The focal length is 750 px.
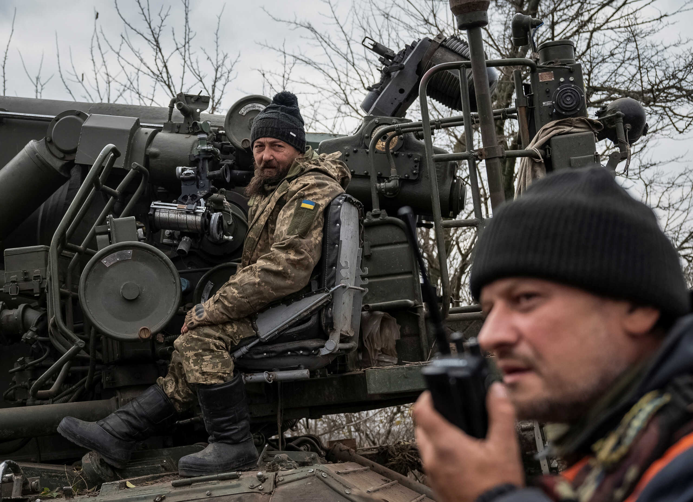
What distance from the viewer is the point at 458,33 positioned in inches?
391

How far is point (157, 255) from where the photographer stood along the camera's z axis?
13.1 feet

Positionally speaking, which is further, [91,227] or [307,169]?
[91,227]

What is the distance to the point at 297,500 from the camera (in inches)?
117

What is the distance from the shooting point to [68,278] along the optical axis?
4387 millimetres

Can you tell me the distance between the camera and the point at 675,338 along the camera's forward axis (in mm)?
939

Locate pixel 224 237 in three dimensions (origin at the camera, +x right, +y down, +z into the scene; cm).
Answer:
(-72, -8, 439)

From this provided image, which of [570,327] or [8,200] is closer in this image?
[570,327]

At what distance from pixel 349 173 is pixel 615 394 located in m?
3.13

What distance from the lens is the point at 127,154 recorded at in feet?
15.5

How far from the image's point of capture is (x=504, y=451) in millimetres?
959

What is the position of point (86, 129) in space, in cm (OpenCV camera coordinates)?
(-162, -76, 468)

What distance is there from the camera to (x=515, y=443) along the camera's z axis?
38.5 inches

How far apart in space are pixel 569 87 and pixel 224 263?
2269mm

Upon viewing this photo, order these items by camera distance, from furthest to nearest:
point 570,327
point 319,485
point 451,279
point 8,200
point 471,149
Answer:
point 451,279, point 8,200, point 471,149, point 319,485, point 570,327

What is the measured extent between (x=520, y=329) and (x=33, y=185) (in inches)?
173

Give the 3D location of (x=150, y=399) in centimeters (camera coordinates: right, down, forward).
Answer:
(-97, 73, 371)

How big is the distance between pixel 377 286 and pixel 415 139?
1034 millimetres

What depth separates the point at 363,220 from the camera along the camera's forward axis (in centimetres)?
421

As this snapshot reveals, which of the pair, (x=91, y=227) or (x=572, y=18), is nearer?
(x=91, y=227)

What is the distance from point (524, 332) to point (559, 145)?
3.24 meters

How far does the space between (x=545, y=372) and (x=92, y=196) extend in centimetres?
371

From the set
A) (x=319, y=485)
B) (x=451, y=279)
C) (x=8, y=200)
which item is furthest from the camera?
(x=451, y=279)
